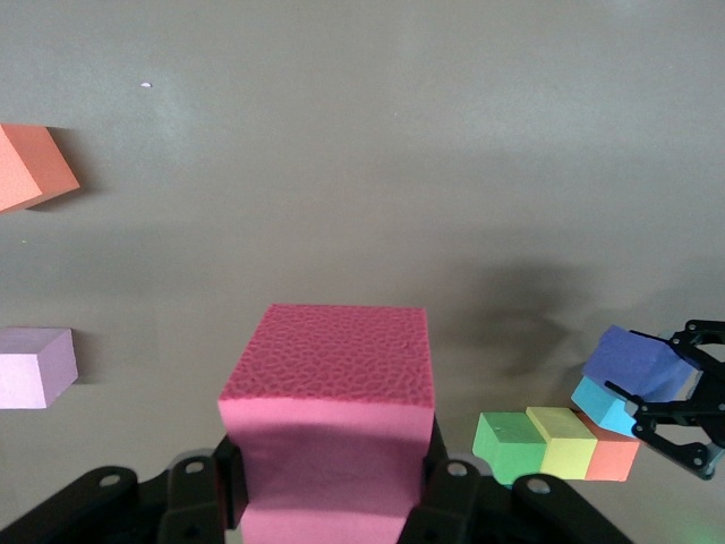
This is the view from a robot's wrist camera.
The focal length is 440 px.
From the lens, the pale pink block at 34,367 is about 0.410 m away.
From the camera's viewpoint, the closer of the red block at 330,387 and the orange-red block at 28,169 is the red block.
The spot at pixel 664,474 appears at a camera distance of 0.631 m.
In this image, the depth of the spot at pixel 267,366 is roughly 0.132 m.
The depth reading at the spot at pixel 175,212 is 0.440 m.
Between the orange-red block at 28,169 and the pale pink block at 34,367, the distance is 0.185 m.
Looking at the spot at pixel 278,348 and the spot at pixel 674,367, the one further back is the spot at pixel 674,367.
